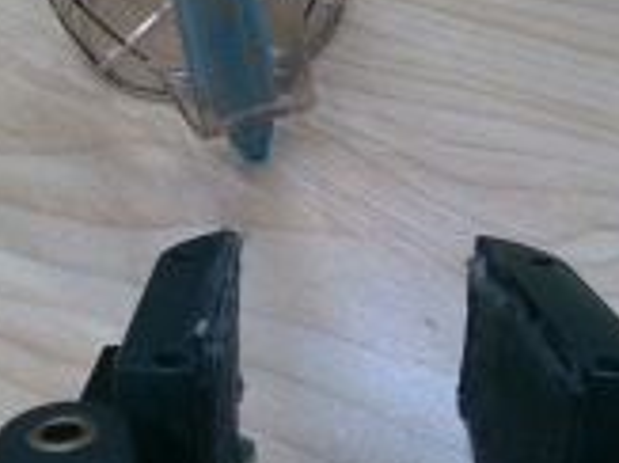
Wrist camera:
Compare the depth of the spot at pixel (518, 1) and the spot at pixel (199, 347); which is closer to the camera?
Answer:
spot at pixel (199, 347)
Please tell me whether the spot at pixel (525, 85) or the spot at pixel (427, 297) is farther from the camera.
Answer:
spot at pixel (525, 85)
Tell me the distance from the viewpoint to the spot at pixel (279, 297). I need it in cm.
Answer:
15.7
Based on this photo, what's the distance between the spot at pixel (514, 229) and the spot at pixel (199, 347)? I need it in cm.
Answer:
10.0
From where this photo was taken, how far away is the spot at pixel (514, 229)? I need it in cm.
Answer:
16.2
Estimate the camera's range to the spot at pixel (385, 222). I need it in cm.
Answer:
16.6
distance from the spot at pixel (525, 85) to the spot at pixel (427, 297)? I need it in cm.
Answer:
6.0
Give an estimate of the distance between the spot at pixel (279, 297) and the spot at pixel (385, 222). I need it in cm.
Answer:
2.7
